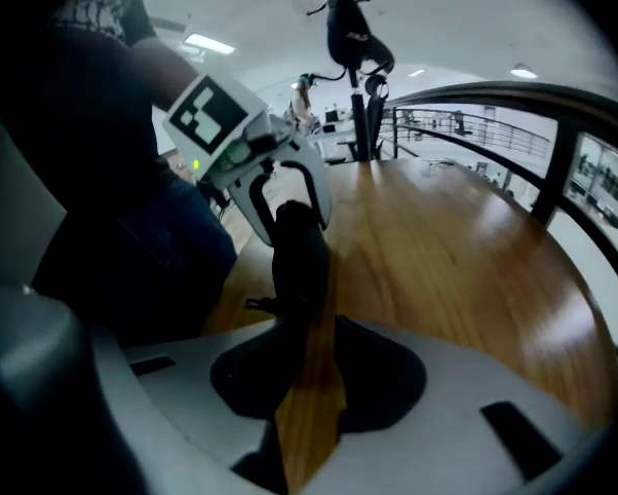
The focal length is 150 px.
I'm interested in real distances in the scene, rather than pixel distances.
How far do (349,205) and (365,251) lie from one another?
126 millimetres

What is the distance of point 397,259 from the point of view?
0.176m

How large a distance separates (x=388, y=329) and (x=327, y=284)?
108 millimetres

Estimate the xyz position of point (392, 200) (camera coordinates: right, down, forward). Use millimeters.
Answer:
(161, -90, 266)

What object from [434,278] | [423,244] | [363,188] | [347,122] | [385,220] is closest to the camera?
[434,278]

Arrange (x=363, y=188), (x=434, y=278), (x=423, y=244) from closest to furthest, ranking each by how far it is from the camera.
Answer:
(x=434, y=278) → (x=423, y=244) → (x=363, y=188)

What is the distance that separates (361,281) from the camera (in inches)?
6.69

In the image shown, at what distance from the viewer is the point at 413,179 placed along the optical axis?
0.312 metres

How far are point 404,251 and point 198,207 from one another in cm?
32.5

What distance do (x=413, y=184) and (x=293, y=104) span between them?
220.5 centimetres

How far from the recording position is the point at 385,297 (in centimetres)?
14.9

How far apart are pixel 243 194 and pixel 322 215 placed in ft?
0.307

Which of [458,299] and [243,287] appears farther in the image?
[243,287]

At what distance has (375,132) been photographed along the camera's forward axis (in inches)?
34.95

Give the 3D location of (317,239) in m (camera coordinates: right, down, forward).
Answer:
(0.009, -0.008, 0.166)

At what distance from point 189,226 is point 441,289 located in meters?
0.343

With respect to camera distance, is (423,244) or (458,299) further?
(423,244)

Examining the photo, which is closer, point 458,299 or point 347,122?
point 458,299

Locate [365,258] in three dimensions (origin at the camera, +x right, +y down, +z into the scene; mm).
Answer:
(73, 14, 191)

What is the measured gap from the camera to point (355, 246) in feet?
0.690

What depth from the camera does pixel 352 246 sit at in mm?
212

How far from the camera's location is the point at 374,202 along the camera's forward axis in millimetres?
278

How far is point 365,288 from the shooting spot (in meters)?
0.163
